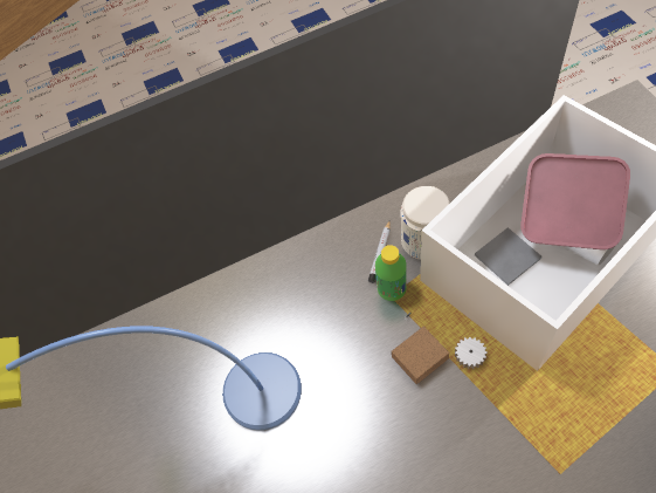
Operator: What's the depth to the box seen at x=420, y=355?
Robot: around 109.3cm
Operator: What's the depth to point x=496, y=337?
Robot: around 111.9cm
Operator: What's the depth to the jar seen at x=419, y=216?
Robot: around 112.8cm
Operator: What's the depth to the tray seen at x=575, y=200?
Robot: around 113.4cm
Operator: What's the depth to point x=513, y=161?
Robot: around 115.5cm
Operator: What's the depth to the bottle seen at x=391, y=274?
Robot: around 110.6cm
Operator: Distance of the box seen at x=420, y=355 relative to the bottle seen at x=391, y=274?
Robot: around 14.5cm
